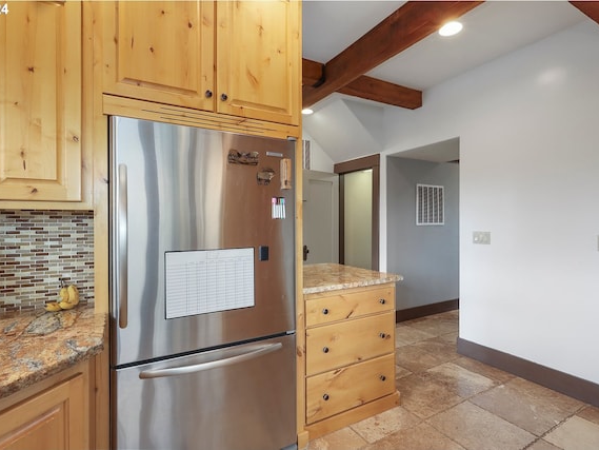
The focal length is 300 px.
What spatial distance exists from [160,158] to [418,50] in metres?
2.39

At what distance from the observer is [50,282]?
4.82 ft

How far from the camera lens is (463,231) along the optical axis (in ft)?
9.95

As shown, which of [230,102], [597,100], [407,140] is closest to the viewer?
[230,102]

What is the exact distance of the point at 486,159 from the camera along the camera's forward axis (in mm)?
2822

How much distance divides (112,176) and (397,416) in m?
2.26

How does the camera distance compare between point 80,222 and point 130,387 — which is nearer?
point 130,387

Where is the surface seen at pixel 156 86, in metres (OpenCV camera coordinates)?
(-0.66, -0.64, 1.36)

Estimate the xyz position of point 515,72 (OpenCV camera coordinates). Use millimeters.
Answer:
(1890, -1339, 2600)

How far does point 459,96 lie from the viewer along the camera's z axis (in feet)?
9.92

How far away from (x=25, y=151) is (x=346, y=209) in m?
4.03

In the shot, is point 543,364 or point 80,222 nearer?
point 80,222

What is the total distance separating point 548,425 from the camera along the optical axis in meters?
1.94

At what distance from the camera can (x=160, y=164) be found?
133cm

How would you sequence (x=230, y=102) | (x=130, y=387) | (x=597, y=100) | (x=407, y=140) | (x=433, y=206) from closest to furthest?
(x=130, y=387)
(x=230, y=102)
(x=597, y=100)
(x=407, y=140)
(x=433, y=206)

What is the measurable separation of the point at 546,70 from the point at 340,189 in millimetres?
2738

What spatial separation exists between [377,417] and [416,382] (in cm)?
64

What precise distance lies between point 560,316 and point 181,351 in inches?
110

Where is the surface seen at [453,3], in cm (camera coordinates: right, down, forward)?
(92, -133, 178)

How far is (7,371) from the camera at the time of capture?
813 millimetres

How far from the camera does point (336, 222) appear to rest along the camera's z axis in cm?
463

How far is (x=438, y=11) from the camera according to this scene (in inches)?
72.8

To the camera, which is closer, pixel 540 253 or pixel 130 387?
pixel 130 387
